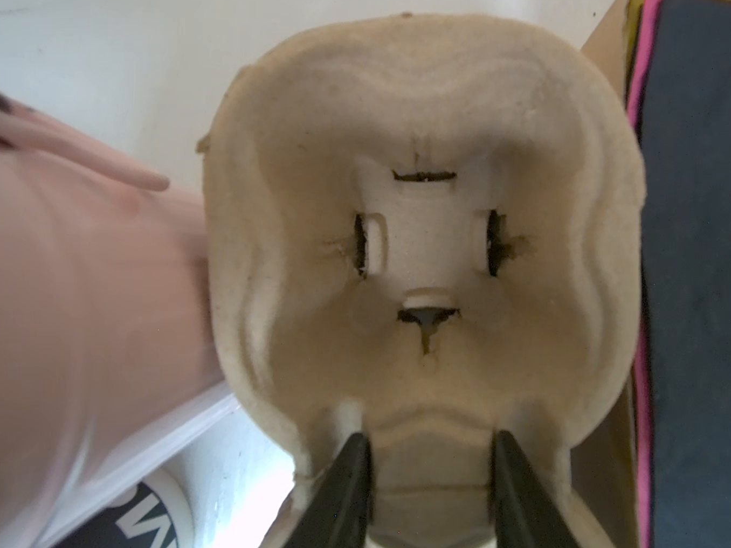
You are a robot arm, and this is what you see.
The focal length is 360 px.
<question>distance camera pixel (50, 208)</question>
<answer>7.3 cm</answer>
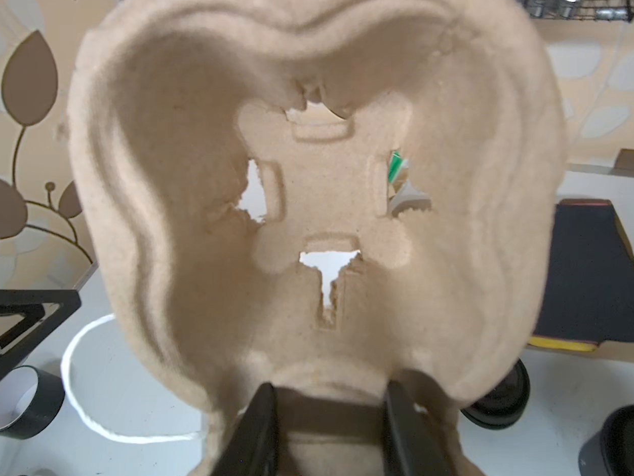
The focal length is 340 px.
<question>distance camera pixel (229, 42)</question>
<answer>6.7 cm</answer>
